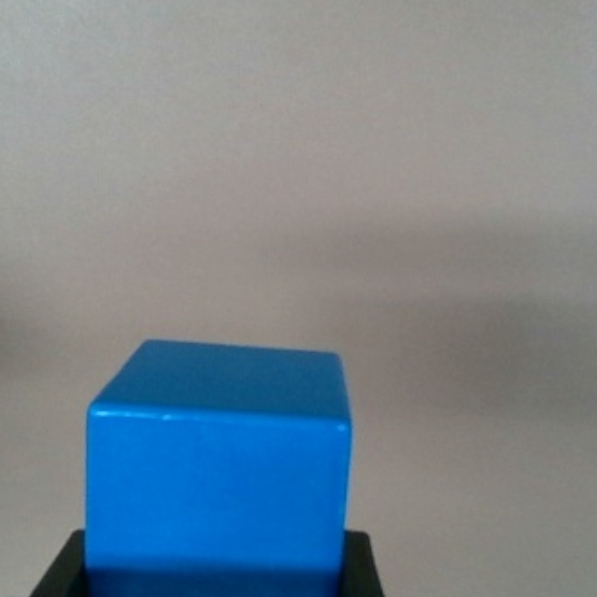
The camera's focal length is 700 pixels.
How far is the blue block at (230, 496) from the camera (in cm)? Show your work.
Real size: about 5.0 cm
Edges: (88, 487), (345, 505)
Apparent size = sqrt((345 - 88)^2 + (505 - 487)^2) = 258 px
Distance from the camera = focal length * real size / apparent size = 700 * 5.0 / 258 = 13.6 cm
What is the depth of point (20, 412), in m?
0.475
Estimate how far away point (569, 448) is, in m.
0.470
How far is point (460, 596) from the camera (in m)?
0.507
